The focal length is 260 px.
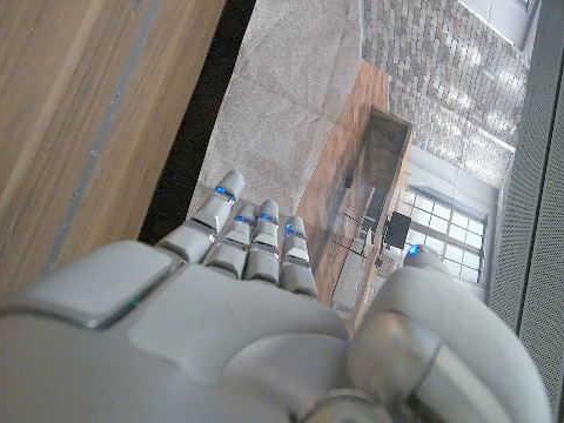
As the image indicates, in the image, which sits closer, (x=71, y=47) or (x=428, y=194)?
(x=71, y=47)

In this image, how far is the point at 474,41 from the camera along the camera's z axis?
67.7 cm

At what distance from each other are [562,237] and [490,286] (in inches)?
31.73

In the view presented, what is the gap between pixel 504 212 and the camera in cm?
66.9

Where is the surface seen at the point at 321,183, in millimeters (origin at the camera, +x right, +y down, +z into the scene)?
(88, -56, 565)

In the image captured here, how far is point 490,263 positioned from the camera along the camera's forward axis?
2.129 ft

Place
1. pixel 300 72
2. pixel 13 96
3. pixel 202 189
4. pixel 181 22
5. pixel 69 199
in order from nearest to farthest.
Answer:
pixel 13 96, pixel 69 199, pixel 181 22, pixel 202 189, pixel 300 72

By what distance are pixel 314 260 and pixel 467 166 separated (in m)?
0.48

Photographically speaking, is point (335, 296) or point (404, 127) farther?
point (404, 127)

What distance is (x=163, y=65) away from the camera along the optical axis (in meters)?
0.39

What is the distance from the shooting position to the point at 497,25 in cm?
69.9

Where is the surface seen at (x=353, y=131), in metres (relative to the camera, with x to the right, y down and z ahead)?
(0.165, -0.171, 0.587)

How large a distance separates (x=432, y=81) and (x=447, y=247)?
39.8 centimetres

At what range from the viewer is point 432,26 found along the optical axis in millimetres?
649

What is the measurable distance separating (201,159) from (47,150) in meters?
0.30

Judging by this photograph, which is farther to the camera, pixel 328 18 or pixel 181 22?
pixel 328 18

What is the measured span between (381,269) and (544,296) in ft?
3.46

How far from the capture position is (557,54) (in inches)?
52.62

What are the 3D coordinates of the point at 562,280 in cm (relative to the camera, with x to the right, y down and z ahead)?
(121.1, 27.4, 98.6)

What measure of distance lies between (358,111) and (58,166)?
53.6 centimetres

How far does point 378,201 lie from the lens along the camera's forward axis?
0.59m

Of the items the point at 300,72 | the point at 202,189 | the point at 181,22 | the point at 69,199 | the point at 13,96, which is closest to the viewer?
the point at 13,96

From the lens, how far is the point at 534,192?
1.21m
